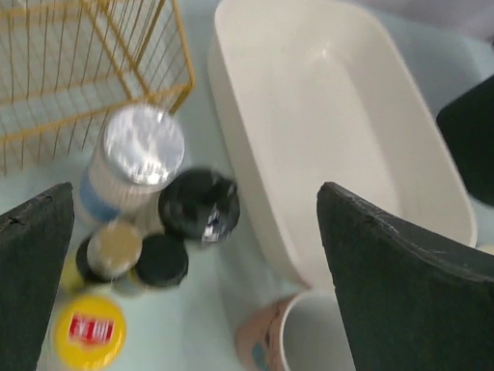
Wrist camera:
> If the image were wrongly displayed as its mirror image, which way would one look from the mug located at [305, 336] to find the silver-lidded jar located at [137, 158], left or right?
right
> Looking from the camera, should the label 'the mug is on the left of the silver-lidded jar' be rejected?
yes
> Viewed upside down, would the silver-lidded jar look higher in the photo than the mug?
no
